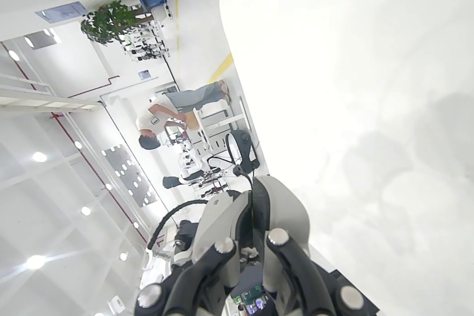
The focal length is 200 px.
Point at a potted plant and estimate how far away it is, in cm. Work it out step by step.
Location: (102, 26)
Opposite edges: (89, 39), (132, 8)
Size in pixels = √((132 − 89)² + (39 − 8)²) = 53 px
Real size ≈ 112.6 cm
Distance = focal length × real size / size in pixels = 200 × 112.6 / 53 = 424.9 cm
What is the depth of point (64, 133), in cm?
528.1
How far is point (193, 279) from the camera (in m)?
0.072
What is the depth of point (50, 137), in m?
4.914
